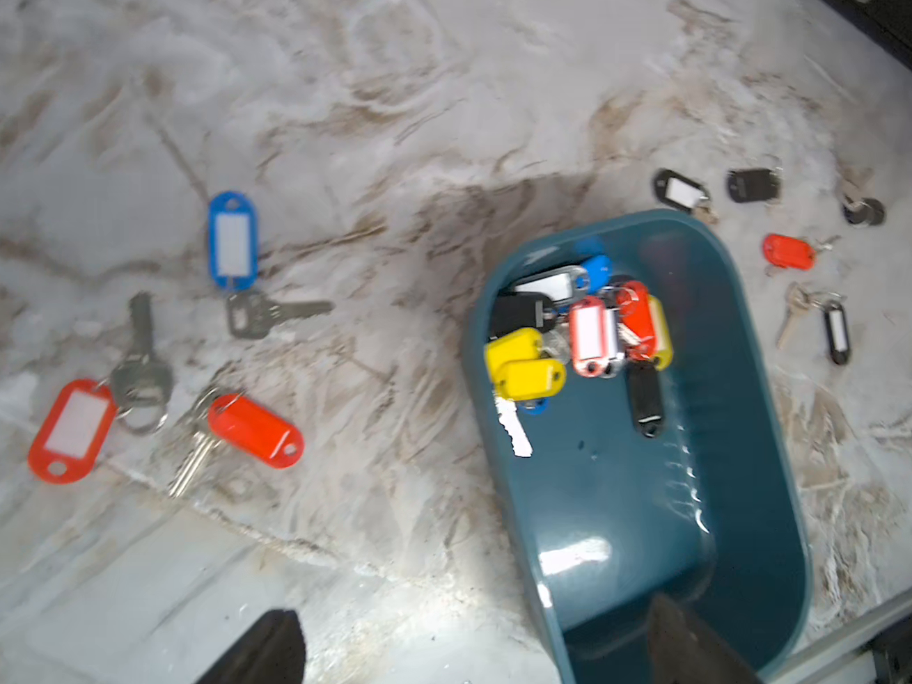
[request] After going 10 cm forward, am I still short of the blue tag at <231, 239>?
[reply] yes
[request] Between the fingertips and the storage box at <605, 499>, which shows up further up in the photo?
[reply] the storage box at <605, 499>
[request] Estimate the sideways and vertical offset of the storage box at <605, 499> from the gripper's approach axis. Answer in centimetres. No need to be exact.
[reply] 8 cm to the right; 12 cm down
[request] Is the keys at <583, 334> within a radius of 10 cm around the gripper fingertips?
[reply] no
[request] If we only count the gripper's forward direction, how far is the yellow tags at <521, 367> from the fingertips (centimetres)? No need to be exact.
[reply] 17 cm
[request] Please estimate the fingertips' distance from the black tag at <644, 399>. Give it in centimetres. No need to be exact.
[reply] 24 cm
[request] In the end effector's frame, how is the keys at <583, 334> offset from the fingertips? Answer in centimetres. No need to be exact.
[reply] 6 cm to the right; 3 cm down; 20 cm forward
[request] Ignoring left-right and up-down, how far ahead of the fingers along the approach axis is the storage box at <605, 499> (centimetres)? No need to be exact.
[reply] 17 cm
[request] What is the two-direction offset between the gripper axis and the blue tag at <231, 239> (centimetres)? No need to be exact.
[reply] 12 cm to the left; 3 cm up
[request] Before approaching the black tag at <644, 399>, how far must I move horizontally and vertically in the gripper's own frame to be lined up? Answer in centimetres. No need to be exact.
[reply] 11 cm to the right; 7 cm down
